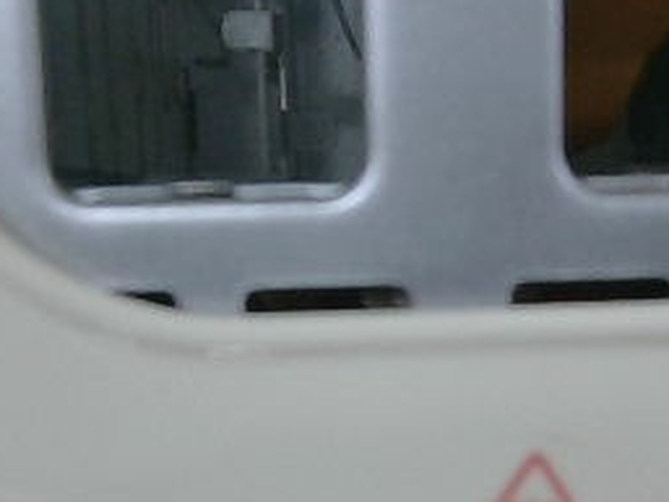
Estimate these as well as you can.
(1) How much distance separates the camera from point (126, 232)? Reply in plain English.
Solution: The camera is separated from point (126, 232) by 4.0 inches.
(2) Please determine how far apart point (659, 344) and point (282, 245) are. Reply in plain English.
Solution: A straight line from point (659, 344) to point (282, 245) would be 1.3 inches long.
(3) Please tell me the depth of point (508, 479) as seen from the camera. Reply in plain English.
Solution: The camera is separated from point (508, 479) by 3.8 inches.
(4) What's the depth to point (282, 245)? Reply in plain English.
Solution: The camera is separated from point (282, 245) by 4.0 inches.
(5) Need depth of point (607, 466) from the camera. Reply in plain English.
Solution: Point (607, 466) sits 3.8 inches from the camera.
(6) Estimate how far from the lens point (472, 219) is. Reply in plain English.
Solution: Point (472, 219) sits 3.9 inches from the camera.
(7) Estimate the distance between the camera and point (659, 344). Reply in plain English.
Solution: Point (659, 344) is at a depth of 3.8 inches.
